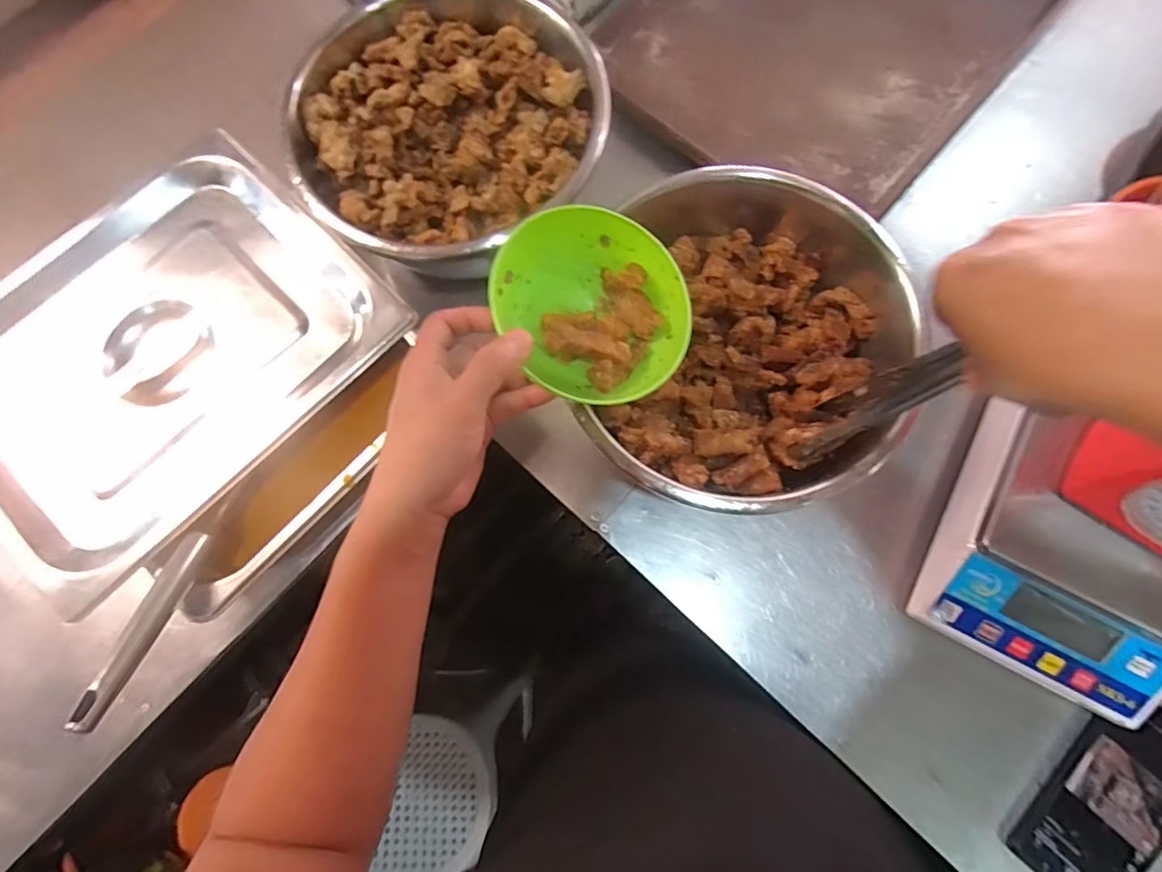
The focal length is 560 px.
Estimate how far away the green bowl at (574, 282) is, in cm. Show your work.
Opposite edges: (488, 305), (691, 305)
True size ~ 13.7 cm
Size in the image = 691 - 488 = 203 px
Depth = focal length * true size / size in the image = 560 * 13.7 / 203 = 37.8 cm
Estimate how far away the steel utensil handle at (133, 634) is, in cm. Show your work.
Opposite edges: (203, 532), (79, 734)
True size ~ 15.8 cm
Size in the image = sqrt((203 - 79)**2 + (734 - 532)**2) = 237 px
Depth = focal length * true size / size in the image = 560 * 15.8 / 237 = 37.3 cm
